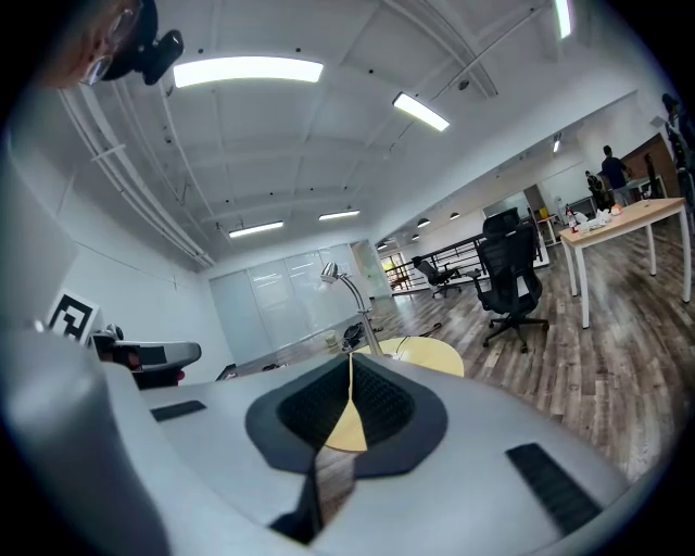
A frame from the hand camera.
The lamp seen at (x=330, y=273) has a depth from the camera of 1.8 feet.
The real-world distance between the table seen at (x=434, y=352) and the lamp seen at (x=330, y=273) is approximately 1.6 feet.
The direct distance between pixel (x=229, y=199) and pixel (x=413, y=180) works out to 15.1 feet.
